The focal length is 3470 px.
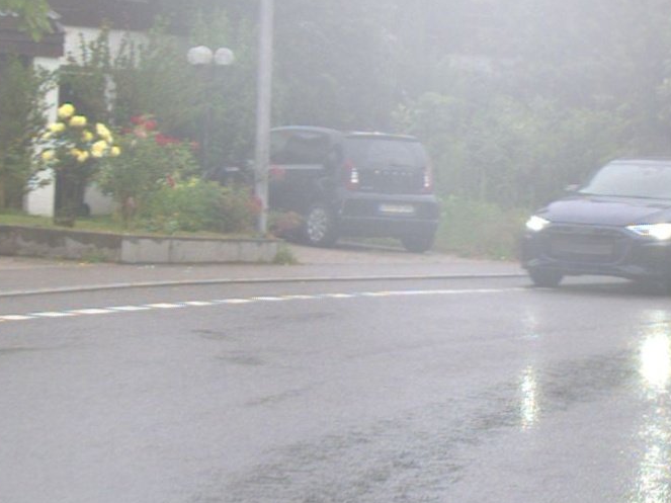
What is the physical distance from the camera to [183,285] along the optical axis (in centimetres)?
3027

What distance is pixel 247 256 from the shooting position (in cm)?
3556

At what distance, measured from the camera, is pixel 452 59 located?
2084 inches

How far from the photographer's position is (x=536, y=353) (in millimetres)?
24081

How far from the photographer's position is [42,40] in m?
40.0

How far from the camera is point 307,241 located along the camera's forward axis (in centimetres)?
3694

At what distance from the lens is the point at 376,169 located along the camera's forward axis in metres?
41.1

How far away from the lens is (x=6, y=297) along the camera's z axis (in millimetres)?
27595

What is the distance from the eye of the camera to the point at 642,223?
36.7 m
